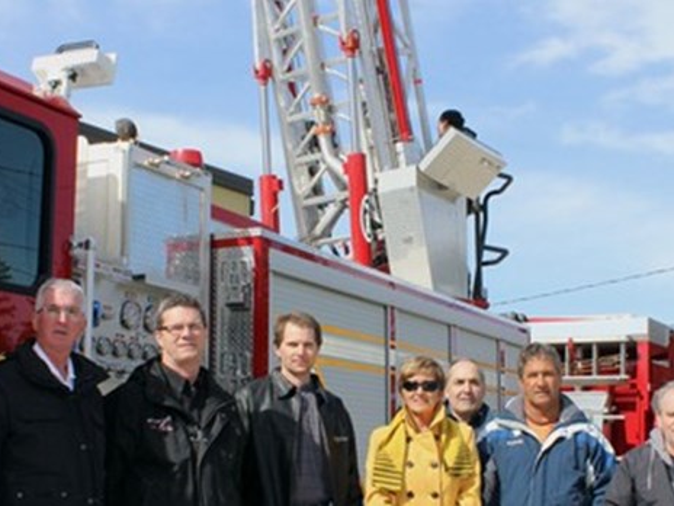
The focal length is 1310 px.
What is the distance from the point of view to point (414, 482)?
4.83 m

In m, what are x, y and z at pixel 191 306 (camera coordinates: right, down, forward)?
(-0.51, 0.19, 4.57)

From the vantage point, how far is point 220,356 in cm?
640

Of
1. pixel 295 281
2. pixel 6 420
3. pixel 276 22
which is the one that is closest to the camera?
pixel 6 420

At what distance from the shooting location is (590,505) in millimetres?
4840

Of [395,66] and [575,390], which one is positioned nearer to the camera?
[395,66]

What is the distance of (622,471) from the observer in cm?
480

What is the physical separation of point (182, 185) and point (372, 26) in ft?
15.7

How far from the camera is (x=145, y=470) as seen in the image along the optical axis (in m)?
4.44

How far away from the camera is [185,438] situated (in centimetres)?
445

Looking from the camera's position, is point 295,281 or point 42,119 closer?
point 42,119

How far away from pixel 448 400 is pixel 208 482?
179 cm

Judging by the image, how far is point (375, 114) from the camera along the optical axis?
1058 cm

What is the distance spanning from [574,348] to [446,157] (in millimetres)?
4063

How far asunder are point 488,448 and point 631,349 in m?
8.66

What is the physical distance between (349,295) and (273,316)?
90 cm

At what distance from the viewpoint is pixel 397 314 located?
7.82m

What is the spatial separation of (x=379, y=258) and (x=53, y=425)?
6029 mm

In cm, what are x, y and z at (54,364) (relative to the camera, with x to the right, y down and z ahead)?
(-95, 37, 440)

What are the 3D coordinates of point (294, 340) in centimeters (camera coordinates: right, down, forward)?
(-16, 32, 481)

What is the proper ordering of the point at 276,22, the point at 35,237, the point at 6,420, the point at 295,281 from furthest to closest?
the point at 276,22 > the point at 295,281 > the point at 35,237 > the point at 6,420

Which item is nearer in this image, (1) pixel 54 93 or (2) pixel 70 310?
(2) pixel 70 310

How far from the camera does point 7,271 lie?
485 centimetres
